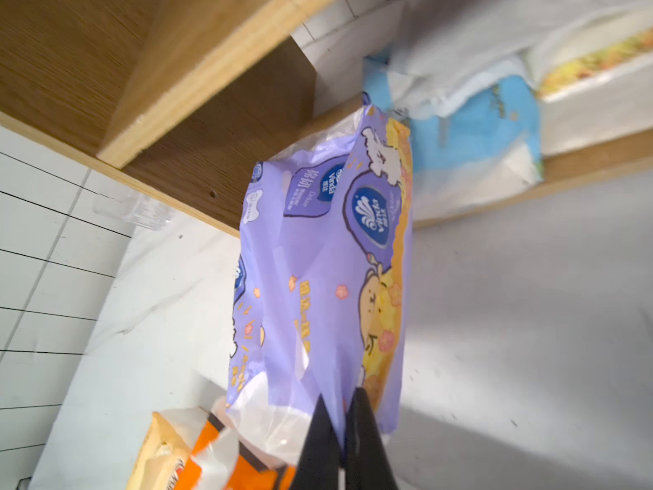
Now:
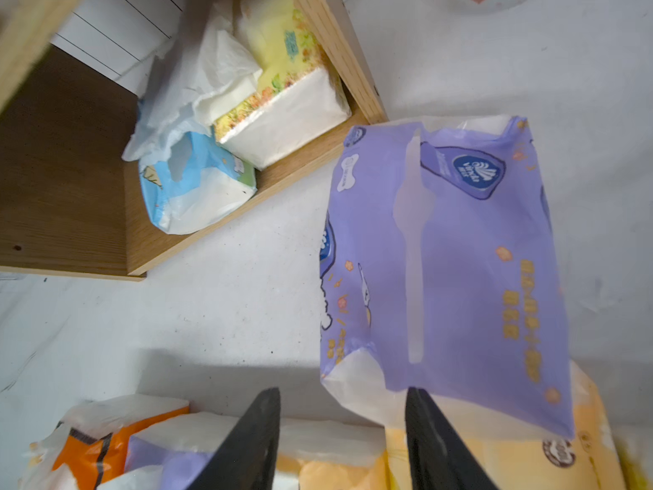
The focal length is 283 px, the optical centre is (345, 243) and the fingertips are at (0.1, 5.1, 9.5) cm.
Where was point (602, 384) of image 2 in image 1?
out of view
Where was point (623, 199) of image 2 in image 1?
out of view
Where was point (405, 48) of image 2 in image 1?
out of view
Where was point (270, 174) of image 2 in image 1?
[557, 165]
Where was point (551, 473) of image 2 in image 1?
out of view
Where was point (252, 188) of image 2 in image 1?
[536, 178]
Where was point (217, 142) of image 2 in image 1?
[540, 101]
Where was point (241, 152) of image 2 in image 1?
[549, 124]
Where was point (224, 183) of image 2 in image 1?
[510, 162]
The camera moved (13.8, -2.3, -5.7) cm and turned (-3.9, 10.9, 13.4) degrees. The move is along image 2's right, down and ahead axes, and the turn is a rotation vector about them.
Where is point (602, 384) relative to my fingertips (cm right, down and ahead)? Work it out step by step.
Same point in image 1: out of view, so can't triangulate
Estimated depth: about 14.0 cm
Right of the camera: about 12.8 cm
Down from the camera: about 6.5 cm
Offset = (right, down, depth) - fingertips = (12.8, 6.5, 14.0) - (0.1, 5.1, 9.5) = (12.7, 1.4, 4.5) cm
Would the fingertips close on that exact spot? no
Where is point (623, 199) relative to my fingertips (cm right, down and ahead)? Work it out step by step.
Same point in image 1: out of view, so can't triangulate
Estimated depth: about 15.0 cm
Right of the camera: about 14.9 cm
Down from the camera: about -2.2 cm
Offset = (right, down, depth) - fingertips = (14.9, -2.2, 15.0) - (0.1, 5.1, 9.5) = (14.8, -7.3, 5.5) cm
Would the fingertips close on that exact spot? no
